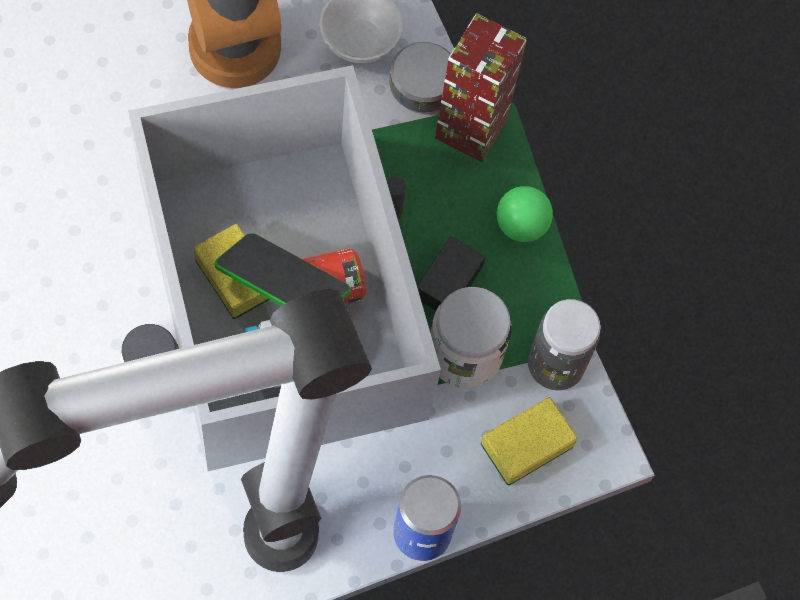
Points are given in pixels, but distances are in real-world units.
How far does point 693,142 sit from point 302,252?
1.188m

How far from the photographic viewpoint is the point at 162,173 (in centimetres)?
210.5

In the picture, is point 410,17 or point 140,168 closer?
point 140,168

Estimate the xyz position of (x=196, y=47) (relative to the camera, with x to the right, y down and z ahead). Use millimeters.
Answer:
(-250, -310, 2157)

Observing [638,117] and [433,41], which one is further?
[638,117]

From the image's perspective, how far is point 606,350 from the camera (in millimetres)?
2922

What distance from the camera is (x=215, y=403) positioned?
6.626 ft

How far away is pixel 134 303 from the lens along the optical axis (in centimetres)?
206.3

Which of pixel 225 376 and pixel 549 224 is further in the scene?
pixel 549 224

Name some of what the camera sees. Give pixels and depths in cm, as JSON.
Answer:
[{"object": "can", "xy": [419, 76], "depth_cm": 216.1}, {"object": "ball", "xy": [524, 214], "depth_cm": 206.6}]

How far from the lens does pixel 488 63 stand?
6.512ft

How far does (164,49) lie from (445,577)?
1.007m

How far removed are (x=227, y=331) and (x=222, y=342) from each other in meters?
0.622

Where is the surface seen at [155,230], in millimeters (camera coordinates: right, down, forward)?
(-269, -76, 1934)

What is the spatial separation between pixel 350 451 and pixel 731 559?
1011 mm

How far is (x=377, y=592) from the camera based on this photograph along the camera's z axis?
9.006ft

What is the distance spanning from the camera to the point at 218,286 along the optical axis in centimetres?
203.6

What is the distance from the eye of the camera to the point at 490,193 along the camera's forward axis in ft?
7.035
